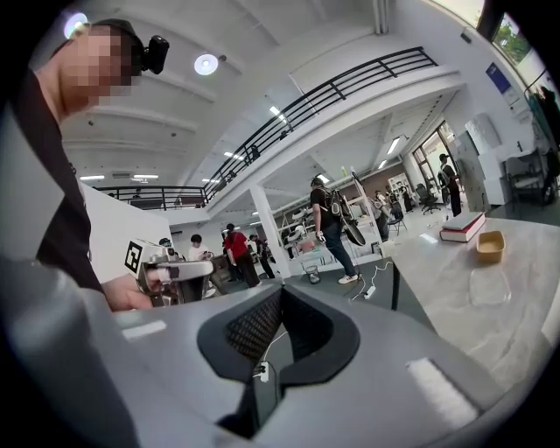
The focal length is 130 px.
Which of the two, pixel <219, 189> or pixel <226, 201>, is further from the camera?

Pixel <219, 189>.

When you look at this picture and think about how far things are from the camera, which would you say is nearer, pixel <292, 138> or pixel <355, 118>?

Pixel <355, 118>.

Pixel <371, 137> is how far from pixel <226, 201>? Round it. Don't use digits.

Fifteen feet.

Now find how far pixel <355, 118> is from pixel <381, 135>. Round it. Don't use digits.

Six feet.

